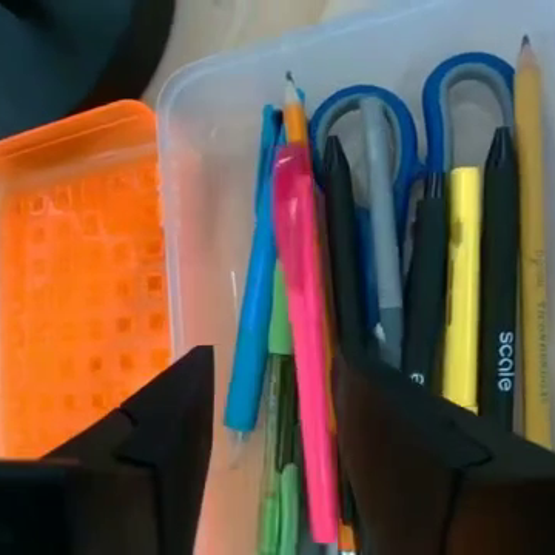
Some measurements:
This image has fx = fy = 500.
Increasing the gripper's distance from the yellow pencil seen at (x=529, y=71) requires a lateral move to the left.
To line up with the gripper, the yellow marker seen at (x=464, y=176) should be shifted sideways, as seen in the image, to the left.
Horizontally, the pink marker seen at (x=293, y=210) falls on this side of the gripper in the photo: right
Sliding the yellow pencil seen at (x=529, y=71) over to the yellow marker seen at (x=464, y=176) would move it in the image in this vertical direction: down.
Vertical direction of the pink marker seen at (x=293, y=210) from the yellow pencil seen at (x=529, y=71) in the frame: down
